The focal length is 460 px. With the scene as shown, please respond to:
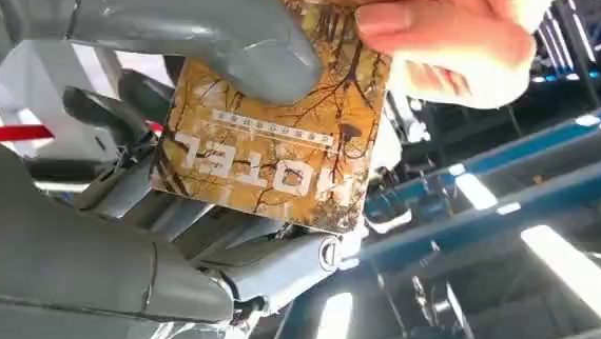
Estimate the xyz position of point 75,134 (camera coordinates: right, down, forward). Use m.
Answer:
(-0.612, -0.097, 1.236)

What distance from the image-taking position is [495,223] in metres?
3.662

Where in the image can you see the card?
(277, 147)

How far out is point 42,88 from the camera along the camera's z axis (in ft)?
4.073

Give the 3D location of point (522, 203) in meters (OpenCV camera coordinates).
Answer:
(1.756, 0.269, 3.612)

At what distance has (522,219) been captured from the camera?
367.1cm

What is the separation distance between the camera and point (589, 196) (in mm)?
3549

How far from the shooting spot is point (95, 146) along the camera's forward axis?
1.231 meters

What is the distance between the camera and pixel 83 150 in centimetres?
123.4

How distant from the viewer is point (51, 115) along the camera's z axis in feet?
4.087

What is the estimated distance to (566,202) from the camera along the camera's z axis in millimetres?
3587
